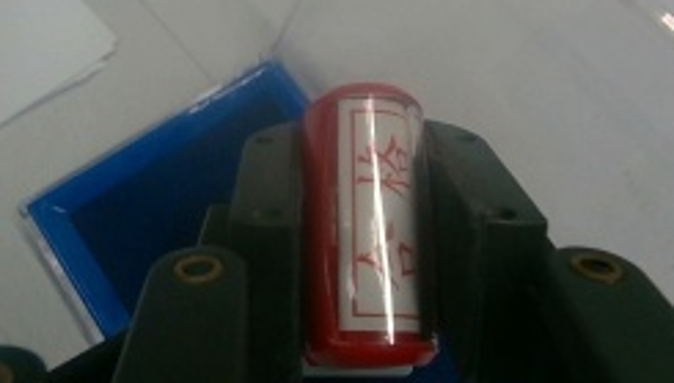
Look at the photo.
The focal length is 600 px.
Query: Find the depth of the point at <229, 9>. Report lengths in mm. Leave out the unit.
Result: 203
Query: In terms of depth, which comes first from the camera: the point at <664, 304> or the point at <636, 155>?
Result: point at <664, 304>
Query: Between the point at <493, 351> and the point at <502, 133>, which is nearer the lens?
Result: point at <493, 351>
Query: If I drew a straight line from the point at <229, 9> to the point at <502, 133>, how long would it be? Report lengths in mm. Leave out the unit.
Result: 102
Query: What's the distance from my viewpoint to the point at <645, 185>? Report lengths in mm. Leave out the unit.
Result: 202
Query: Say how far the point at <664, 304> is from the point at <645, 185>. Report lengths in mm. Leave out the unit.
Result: 149
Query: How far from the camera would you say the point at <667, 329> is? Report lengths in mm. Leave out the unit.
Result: 64
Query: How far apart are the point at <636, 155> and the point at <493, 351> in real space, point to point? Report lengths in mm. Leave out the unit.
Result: 152
